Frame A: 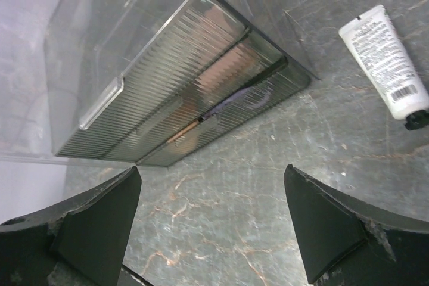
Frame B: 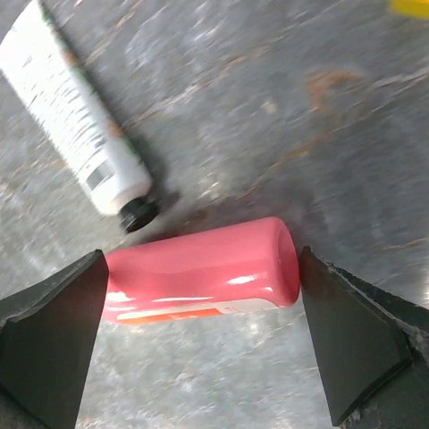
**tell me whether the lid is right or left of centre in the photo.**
Left.

